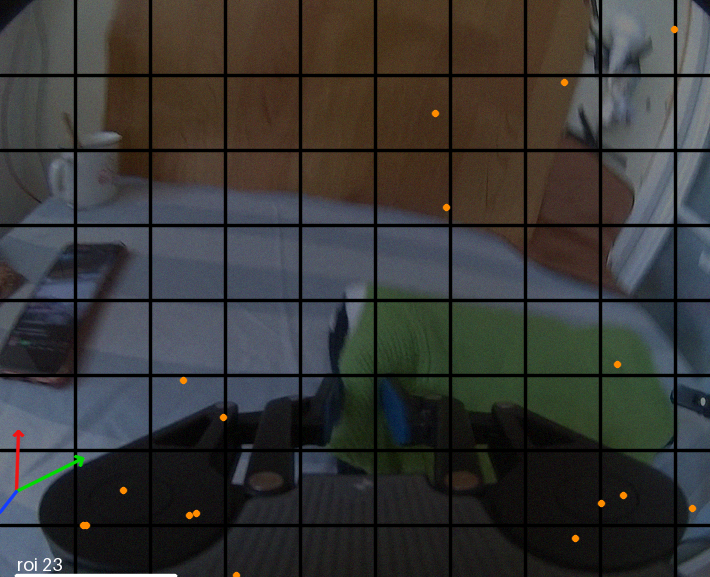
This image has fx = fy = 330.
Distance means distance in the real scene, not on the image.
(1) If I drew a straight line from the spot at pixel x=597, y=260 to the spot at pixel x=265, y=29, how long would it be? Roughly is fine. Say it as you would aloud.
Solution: Seventy-nine centimetres
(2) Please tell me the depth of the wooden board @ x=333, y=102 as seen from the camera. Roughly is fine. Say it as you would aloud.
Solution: Forty centimetres
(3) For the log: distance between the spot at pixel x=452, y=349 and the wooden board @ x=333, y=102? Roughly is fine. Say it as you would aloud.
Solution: Thirty-nine centimetres
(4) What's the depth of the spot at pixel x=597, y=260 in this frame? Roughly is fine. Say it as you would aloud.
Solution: Sixty-three centimetres
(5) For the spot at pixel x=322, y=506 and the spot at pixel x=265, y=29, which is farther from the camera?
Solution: The spot at pixel x=265, y=29
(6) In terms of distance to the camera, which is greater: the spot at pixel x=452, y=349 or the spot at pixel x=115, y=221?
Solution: The spot at pixel x=115, y=221
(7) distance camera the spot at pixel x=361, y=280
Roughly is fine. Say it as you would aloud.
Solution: Thirty-two centimetres
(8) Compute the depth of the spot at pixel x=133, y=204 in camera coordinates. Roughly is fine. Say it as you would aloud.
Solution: Thirty-two centimetres
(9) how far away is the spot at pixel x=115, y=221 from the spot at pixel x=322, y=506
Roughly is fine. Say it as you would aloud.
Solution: Thirty-eight centimetres
